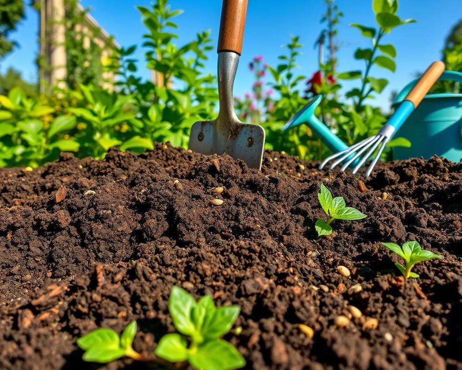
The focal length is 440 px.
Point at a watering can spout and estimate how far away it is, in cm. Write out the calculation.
Position in the image: (316, 125)
Opposite edges: (299, 110), (344, 150)
Size in pixels = √((344 − 299)² + (150 − 110)²) = 60 px
Actual size ≈ 9.6 cm
Depth = focal length × actual size ÷ size in pixels = 440 × 9.6 ÷ 60 = 70.4 cm
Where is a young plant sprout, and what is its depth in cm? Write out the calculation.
Position in the image: (109, 344)
Opposite edges: (81, 348), (133, 341)
Size in pixels = √((133 − 81)² + (348 − 341)²) = 52 px
Actual size ≈ 3.9 cm
Depth = focal length × actual size ÷ size in pixels = 440 × 3.9 ÷ 52 = 33.0 cm
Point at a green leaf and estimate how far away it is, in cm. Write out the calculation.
Position in the image: (182, 310)
Opposite edges: (175, 285), (187, 335)
Size in pixels = √((187 − 175)² + (335 − 285)²) = 51 px
Actual size ≈ 3.9 cm
Depth = focal length × actual size ÷ size in pixels = 440 × 3.9 ÷ 51 = 33.6 cm
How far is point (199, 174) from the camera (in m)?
0.54
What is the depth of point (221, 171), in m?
0.54
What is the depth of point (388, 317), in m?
0.37
